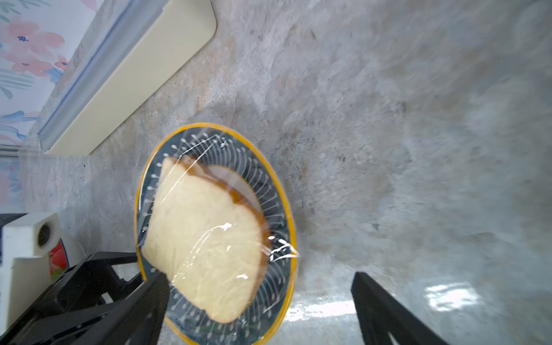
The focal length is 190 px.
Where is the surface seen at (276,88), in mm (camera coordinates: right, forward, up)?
(12, 190, 77)

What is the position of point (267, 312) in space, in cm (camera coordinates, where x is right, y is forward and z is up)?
(0.3, 14.5, -9.8)

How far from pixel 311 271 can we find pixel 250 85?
0.594 feet

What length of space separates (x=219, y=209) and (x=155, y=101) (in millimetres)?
215

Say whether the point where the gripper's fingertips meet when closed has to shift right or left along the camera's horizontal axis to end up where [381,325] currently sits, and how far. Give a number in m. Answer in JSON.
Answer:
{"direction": "right", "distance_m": 0.045}

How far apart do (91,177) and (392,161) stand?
50.2 cm

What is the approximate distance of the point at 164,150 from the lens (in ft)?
0.646

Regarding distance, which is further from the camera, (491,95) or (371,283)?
(491,95)

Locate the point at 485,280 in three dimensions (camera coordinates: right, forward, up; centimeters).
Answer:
(13.9, 12.1, -6.3)

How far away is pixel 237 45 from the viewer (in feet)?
0.697

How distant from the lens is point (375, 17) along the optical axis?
149 millimetres

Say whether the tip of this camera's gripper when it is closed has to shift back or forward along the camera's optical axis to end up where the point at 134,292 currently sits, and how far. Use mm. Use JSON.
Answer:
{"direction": "back", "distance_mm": 17}

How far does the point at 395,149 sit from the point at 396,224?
0.171 feet

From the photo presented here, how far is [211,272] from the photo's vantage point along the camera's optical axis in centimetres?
16.3

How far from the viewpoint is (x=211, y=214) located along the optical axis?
0.533 feet

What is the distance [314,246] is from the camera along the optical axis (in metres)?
0.173

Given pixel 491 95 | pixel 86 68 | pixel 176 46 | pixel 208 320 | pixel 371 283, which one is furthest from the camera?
pixel 86 68

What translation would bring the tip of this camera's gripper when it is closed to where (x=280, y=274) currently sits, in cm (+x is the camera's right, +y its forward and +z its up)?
(1.2, 4.8, -2.0)

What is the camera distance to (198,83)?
24.1cm

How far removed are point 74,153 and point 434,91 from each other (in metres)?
0.520

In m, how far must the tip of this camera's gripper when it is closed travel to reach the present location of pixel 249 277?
0.062

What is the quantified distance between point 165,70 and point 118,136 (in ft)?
0.532

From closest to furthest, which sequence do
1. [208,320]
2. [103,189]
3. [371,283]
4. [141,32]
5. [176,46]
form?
1. [371,283]
2. [208,320]
3. [141,32]
4. [176,46]
5. [103,189]

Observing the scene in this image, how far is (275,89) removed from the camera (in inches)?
7.49

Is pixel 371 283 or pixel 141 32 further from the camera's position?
pixel 141 32

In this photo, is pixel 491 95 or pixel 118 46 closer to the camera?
pixel 491 95

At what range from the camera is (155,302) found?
0.273 feet
